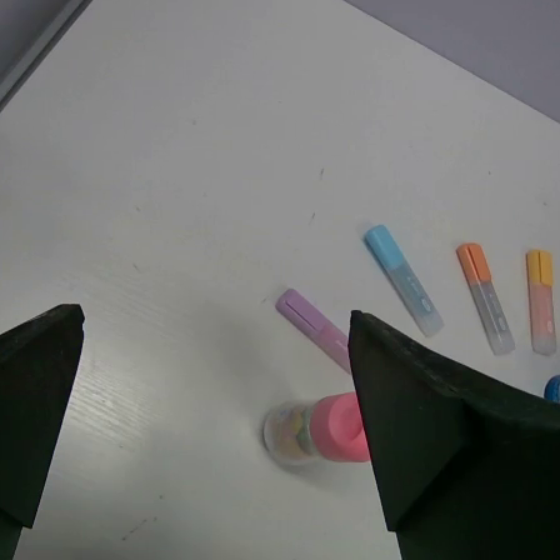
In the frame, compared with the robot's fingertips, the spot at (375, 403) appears lower.
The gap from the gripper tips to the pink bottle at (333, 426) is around 178 millimetres.
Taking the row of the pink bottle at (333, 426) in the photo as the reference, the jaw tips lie above it.
